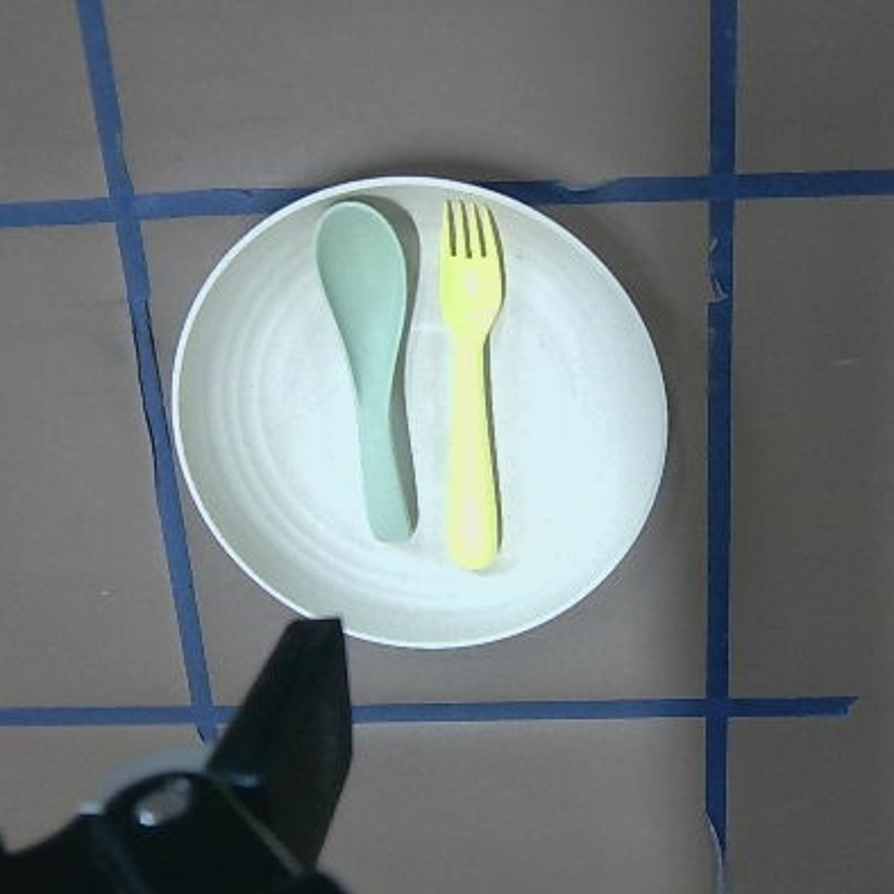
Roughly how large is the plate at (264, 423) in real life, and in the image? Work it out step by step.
Actual size ≈ 19.8 cm
Edge pixels: (173, 412), (665, 412)
Size in the image = 665 - 173 = 492 px
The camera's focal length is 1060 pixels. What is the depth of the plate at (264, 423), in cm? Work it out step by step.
Distance = focal length · actual size / size in the image = 1060 · 19.8 / 492 = 42.7 cm
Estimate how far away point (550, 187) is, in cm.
42.1
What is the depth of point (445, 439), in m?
0.453
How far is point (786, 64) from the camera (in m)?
0.404
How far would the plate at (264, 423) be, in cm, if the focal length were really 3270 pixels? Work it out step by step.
Distance = focal length · actual size / size in the image = 3270 · 19.8 / 492 = 131.6 cm
